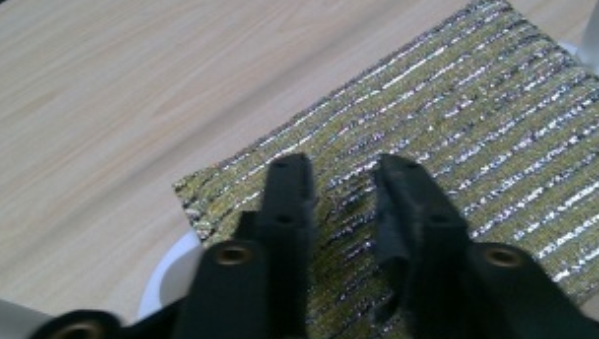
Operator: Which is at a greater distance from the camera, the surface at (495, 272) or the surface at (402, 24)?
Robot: surface at (402, 24)
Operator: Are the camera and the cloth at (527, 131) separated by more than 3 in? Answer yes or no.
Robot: Yes.
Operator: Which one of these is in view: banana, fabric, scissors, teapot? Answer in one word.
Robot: Fabric
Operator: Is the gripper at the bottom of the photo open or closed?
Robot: Partly open
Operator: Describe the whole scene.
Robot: A robot gripper with two dark fingers points at a sparkly gold fabric with silvery and dark stripes. The fabric lies over something white and rounded, part of which shows at its edge, on a pale wood-grain surface.
